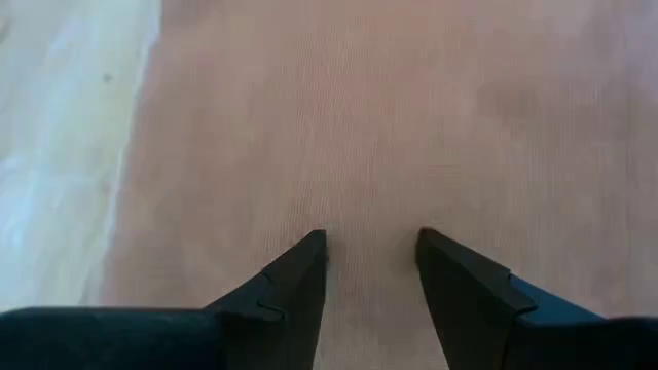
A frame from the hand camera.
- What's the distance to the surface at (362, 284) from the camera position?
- about 4.4 inches
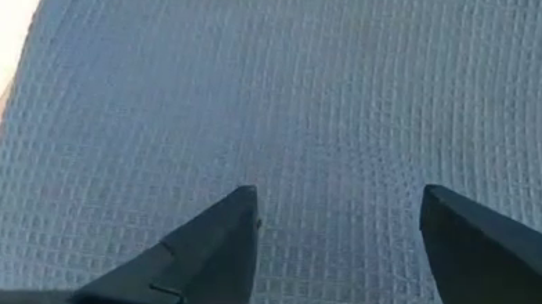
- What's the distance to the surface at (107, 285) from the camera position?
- about 2.5 inches
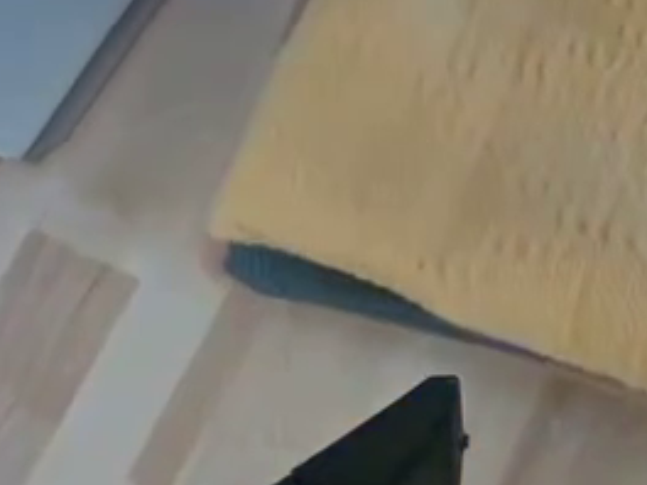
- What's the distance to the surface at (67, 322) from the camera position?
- about 11.1 inches
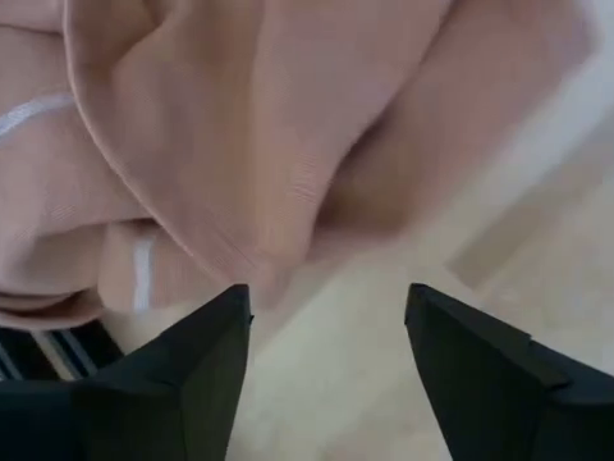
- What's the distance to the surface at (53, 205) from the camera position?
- about 6.1 inches
